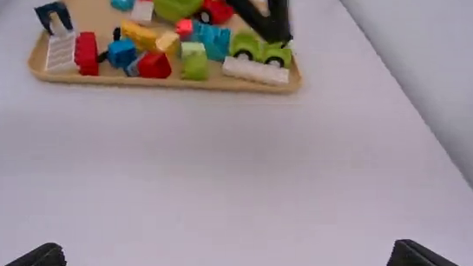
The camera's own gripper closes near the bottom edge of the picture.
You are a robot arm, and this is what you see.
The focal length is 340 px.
How far past the fingertips, in the pointing direction, is the block at 249,70? I need it in millimeters. Answer: 411
Which way must you shift to be aligned with the block at 249,70: left or right? Answer: right
